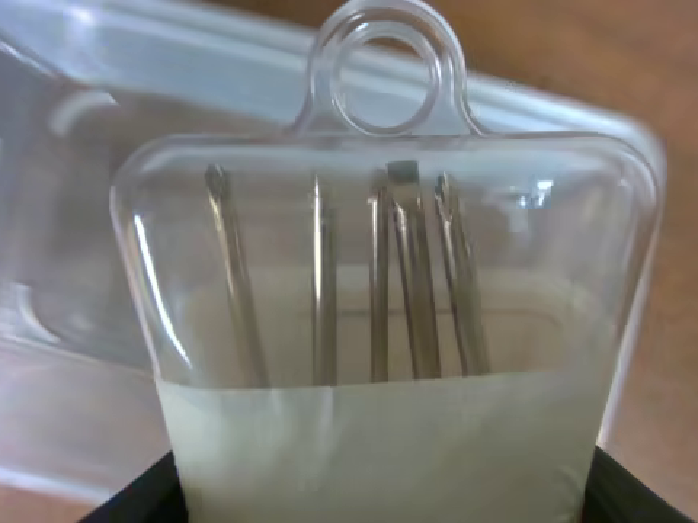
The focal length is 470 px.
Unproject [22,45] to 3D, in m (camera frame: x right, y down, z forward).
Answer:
(-0.189, -0.126, 0.286)

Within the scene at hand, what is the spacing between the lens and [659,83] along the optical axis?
0.26m

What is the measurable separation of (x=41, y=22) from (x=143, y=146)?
93mm

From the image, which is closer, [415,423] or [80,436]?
[415,423]

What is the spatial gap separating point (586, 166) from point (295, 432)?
25.7cm

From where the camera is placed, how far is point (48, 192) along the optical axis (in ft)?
0.94

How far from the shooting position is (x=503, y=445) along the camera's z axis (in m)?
0.07

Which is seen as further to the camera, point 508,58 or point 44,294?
point 44,294

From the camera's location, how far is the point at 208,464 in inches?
2.70

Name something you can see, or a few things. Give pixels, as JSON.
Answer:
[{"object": "clear tool case", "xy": [388, 291]}]

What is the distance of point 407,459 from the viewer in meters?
0.07

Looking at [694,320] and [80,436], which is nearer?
[694,320]

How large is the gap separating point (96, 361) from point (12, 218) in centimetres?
9.7

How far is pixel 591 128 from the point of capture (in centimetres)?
26.3

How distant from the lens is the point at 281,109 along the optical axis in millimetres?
276

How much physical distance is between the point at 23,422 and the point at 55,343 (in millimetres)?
50

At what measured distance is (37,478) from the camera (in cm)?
29.1

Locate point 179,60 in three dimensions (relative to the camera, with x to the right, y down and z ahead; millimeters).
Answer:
(-98, -117, 280)
